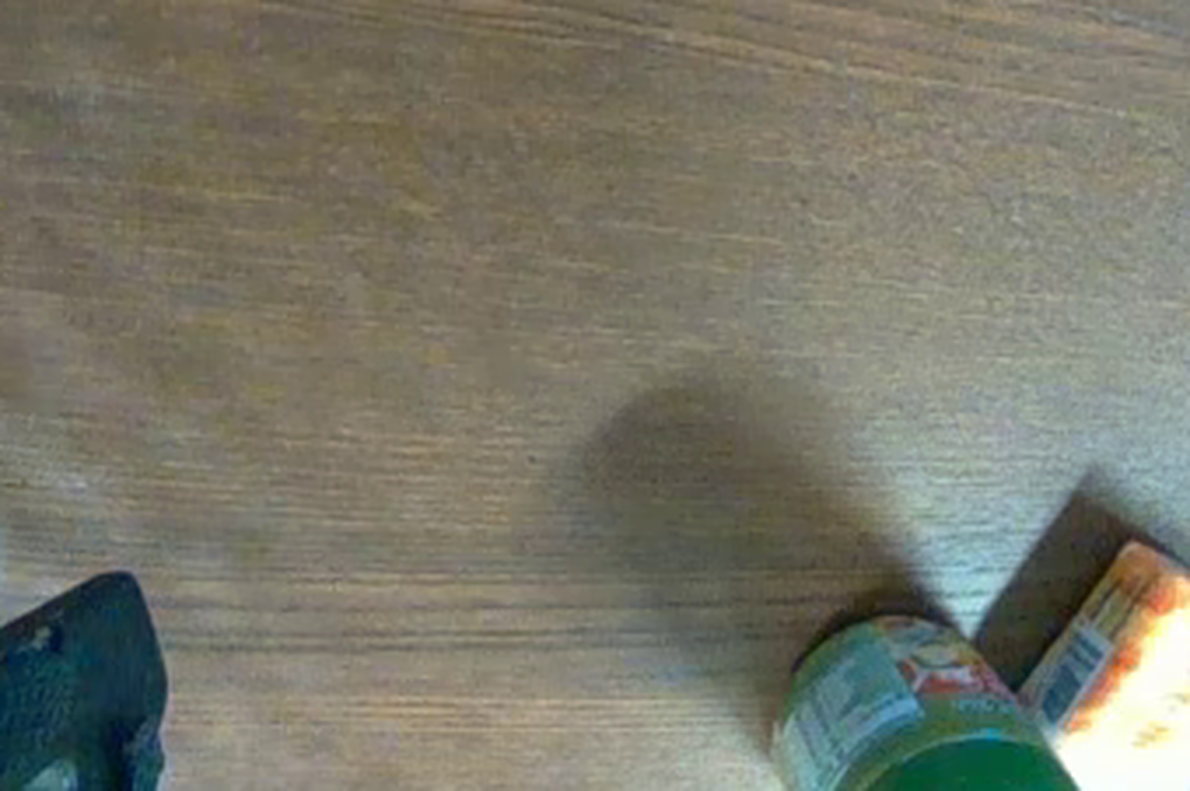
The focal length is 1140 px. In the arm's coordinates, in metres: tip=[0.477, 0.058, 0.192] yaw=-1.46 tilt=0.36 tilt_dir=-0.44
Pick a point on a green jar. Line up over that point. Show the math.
Green jar: pixel (918, 768)
Spot straight below the gripper: (580, 247)
Offset right in the picture: about 0.073 m
Offset up in the picture: about -0.113 m
Picture right, in the arm's axes = (cos(yaw), sin(yaw)) = (cos(-1.46), sin(-1.46)) = (0.111, -0.994)
Picture up, in the arm's axes = (-sin(yaw), cos(yaw)) = (0.994, 0.111)
Move = offset right * picture right + offset up * picture up = 0.073 * (0.111, -0.994) + (-0.113) * (0.994, 0.111) = (-0.104, -0.085) m
Target = tip + move = (0.477, 0.058) + (-0.104, -0.085) = (0.373, -0.027) m
Distance to move = sqrt((-0.104)^2 + (-0.085)^2) = 0.134 m
Already lined up (within 0.02 m)? 0.134 >= 0.02, so no
